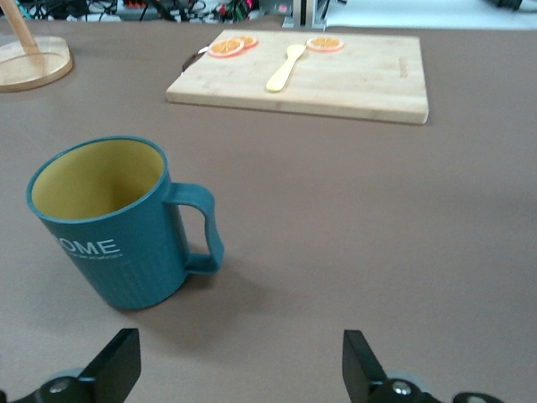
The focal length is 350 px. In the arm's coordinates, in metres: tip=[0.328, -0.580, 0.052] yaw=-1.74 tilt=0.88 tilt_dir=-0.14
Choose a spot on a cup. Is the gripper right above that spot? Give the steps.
Cup: pixel (106, 196)
Spot straight below the gripper: (251, 395)
Offset right in the image ≈ -0.108 m
Offset up in the image ≈ 0.125 m
Image right, in the arm's axes = (cos(yaw), sin(yaw)) = (cos(-1.74), sin(-1.74)) = (-0.168, -0.986)
Image up, in the arm's axes = (-sin(yaw), cos(yaw)) = (0.986, -0.168)
Move = offset right × image right + offset up × image up = -0.108 × (-0.168, -0.986) + 0.125 × (0.986, -0.168) = (0.141, 0.085) m
Goal = tip + move = (0.328, -0.580) + (0.141, 0.085) = (0.469, -0.495) m
Distance to move = √(0.141² + 0.085²) = 0.165 m
Lined up (within 0.02 m)? 0.165 ≥ 0.02, so no
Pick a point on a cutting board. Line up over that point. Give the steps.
Cutting board: pixel (372, 80)
Spot straight below the gripper: (251, 395)
Offset right in the image ≈ 0.155 m
Offset up in the image ≈ 0.375 m
Image right, in the arm's axes = (cos(yaw), sin(yaw)) = (cos(-1.74), sin(-1.74)) = (-0.168, -0.986)
Image up, in the arm's axes = (-sin(yaw), cos(yaw)) = (0.986, -0.168)
Move = offset right × image right + offset up × image up = 0.155 × (-0.168, -0.986) + 0.375 × (0.986, -0.168) = (0.344, -0.216) m
Goal = tip + move = (0.328, -0.580) + (0.344, -0.216) = (0.672, -0.796) m
Distance to move = √(0.344² + (-0.216)²) = 0.406 m
Already lined up (within 0.02 m)? 0.406 ≥ 0.02, so no
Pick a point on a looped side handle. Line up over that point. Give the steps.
Looped side handle: pixel (195, 196)
Spot straight below the gripper: (251, 395)
Offset right in the image ≈ -0.029 m
Offset up in the image ≈ 0.087 m
Image right, in the arm's axes = (cos(yaw), sin(yaw)) = (cos(-1.74), sin(-1.74)) = (-0.168, -0.986)
Image up, in the arm's axes = (-sin(yaw), cos(yaw)) = (0.986, -0.168)
Move = offset right × image right + offset up × image up = -0.029 × (-0.168, -0.986) + 0.087 × (0.986, -0.168) = (0.091, 0.014) m
Goal = tip + move = (0.328, -0.580) + (0.091, 0.014) = (0.419, -0.566) m
Distance to move = √(0.091² + 0.014²) = 0.092 m
Already lined up (within 0.02 m)? 0.092 ≥ 0.02, so no
